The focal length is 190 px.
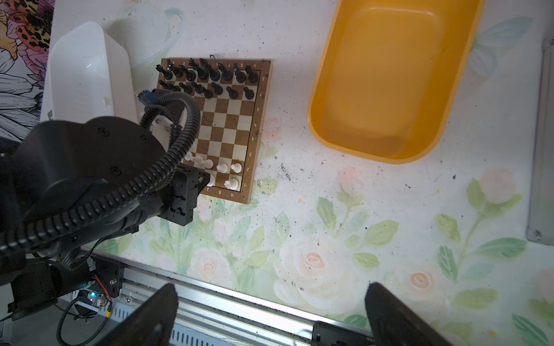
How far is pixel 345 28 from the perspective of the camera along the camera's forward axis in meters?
0.313

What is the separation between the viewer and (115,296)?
0.415 meters

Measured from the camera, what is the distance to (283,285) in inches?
13.12

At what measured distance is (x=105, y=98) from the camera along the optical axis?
45.7cm

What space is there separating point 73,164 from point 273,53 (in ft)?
1.134

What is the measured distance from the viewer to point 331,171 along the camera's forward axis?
32.0 cm

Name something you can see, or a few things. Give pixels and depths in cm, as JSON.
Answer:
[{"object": "bench", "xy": [329, 209], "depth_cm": 31.8}]

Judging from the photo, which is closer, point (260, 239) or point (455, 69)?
point (455, 69)

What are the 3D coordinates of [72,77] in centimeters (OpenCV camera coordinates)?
(-46.6, -23.1, 45.4)

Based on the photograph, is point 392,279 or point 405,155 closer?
point 405,155

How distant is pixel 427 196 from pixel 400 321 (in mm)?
284

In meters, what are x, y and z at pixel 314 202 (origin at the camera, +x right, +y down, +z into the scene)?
(0.072, 0.032, 0.325)

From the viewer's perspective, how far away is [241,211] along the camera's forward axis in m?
0.358

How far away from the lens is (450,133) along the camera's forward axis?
28.0 centimetres

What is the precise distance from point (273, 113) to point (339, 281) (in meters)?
0.288

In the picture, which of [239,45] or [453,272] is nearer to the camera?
[453,272]

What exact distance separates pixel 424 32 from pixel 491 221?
269 millimetres

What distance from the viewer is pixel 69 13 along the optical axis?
1.662 feet
